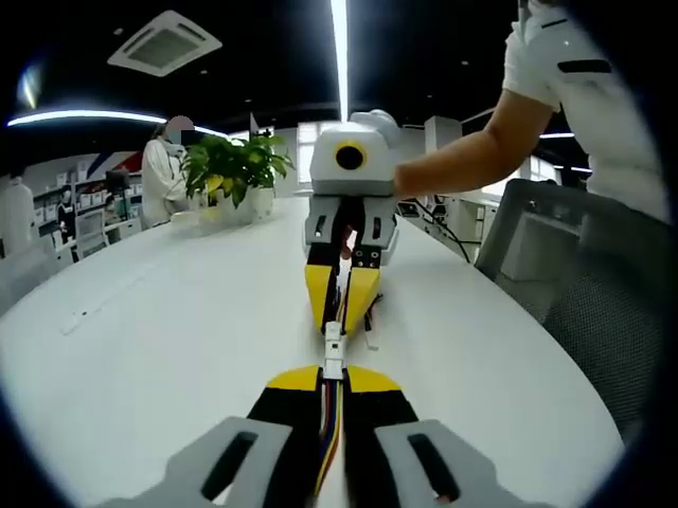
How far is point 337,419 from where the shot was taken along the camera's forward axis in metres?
0.091

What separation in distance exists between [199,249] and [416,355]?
0.480 m

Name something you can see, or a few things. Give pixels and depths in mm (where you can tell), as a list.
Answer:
- table (160, 349): 143 mm
- person (161, 181): 965 mm
- multicolour cable (331, 423)

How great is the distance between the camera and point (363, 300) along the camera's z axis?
15.3cm

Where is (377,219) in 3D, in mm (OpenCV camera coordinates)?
(37, -39, 199)

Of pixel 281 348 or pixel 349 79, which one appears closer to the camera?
pixel 281 348

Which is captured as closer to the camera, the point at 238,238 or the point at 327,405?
the point at 327,405

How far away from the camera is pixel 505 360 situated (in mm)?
131

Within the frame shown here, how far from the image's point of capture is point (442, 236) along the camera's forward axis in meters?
3.696

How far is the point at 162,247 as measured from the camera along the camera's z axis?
18.97 inches

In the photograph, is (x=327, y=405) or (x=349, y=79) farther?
(x=349, y=79)

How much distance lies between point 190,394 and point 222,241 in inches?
17.41

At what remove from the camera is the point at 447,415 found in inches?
3.92

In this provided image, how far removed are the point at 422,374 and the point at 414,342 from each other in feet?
0.119

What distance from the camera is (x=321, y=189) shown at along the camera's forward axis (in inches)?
8.35

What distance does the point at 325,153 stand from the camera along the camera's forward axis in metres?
0.181

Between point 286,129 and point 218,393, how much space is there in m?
6.305

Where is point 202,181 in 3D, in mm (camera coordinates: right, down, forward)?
(-403, -244, 554)
